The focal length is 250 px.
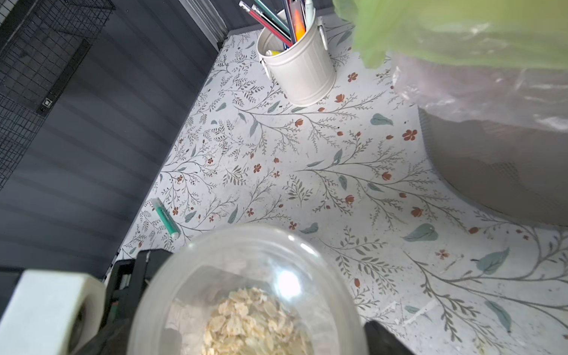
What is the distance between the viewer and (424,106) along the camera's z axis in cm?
19.3

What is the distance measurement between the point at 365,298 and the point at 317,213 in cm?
11.8

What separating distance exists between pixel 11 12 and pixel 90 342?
0.579 meters

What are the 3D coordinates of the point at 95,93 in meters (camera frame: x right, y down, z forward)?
(-0.412, -0.171, 0.504)

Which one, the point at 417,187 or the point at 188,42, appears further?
the point at 188,42

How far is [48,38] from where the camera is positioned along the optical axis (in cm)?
40.6

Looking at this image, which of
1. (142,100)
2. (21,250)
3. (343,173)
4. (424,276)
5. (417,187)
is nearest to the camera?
(424,276)

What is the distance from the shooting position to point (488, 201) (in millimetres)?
279

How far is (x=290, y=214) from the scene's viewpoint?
0.394 meters

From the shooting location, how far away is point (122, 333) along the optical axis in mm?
80

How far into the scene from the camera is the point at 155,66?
60.5 cm

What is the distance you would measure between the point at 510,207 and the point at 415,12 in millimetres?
228

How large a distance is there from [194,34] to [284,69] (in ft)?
1.392

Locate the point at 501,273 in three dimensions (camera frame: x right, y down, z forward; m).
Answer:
(0.205, 0.087, 0.271)

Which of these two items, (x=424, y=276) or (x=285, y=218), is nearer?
(x=424, y=276)

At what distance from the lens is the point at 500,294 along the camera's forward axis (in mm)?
265

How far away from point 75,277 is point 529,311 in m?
0.345

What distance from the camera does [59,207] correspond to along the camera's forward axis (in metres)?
0.476

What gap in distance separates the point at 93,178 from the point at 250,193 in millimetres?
386

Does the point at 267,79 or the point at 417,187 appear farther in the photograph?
the point at 267,79

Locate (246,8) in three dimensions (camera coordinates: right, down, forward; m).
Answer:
(-0.060, -0.237, 0.391)

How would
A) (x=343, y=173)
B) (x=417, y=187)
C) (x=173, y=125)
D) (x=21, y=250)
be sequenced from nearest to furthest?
(x=417, y=187) → (x=343, y=173) → (x=21, y=250) → (x=173, y=125)

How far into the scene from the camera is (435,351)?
0.864 ft
